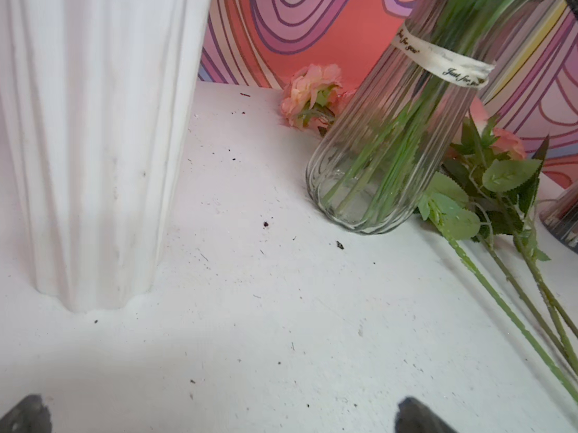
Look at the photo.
> Need depth of the spot at column 507, row 148 from the camera. Roughly is fine. Use a full sentence.
Relative to the camera, the spot at column 507, row 148 sits at a depth of 0.47 metres.
> Does the spot at column 51, row 228 appear deeper in the image than the white vase at column 102, row 127?
yes
> Which is the more distant of the spot at column 183, row 426 and the spot at column 287, row 259? Use a full sentence.
Between the spot at column 183, row 426 and the spot at column 287, row 259, the greater distance from the camera belongs to the spot at column 287, row 259.
> Is the spot at column 154, row 375 out past 0.13 metres from the camera?
yes
